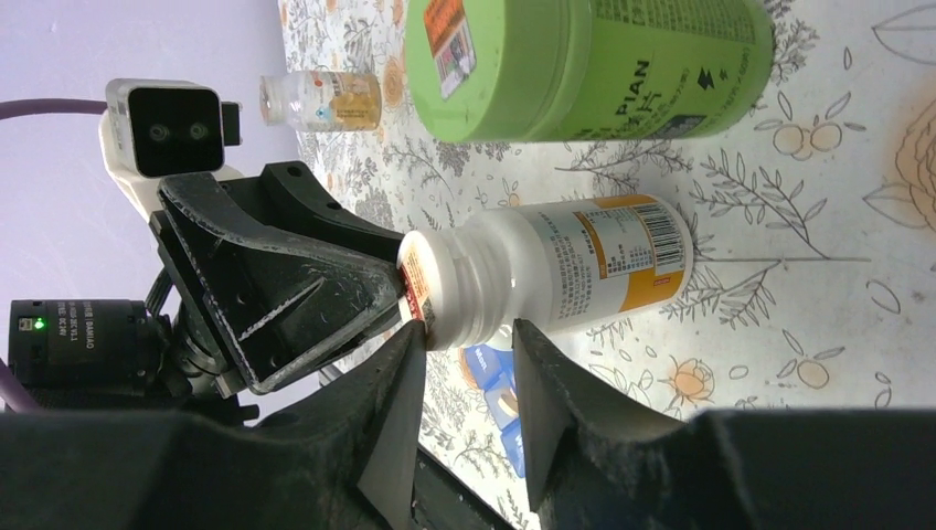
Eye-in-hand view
Q1. What side-to-side motion aligns the claw with the green bottle at pixel (534, 71)? Reply in plain English.
A1. Lining my fingers up with the green bottle at pixel (534, 71) takes a sideways move of 15 mm to the right.

Q2. What's the distance from the claw tips to the white bottle at pixel (560, 264)? Reply in plain English.
A2. From the fingertips, the distance to the white bottle at pixel (560, 264) comes to 36 mm.

Q3. how far ahead of the gripper tips is the green bottle at pixel (534, 71) along its axis
Reply in plain English.
A3. Looking down the gripper's axis, the fingertips are behind the green bottle at pixel (534, 71) by 20 mm.

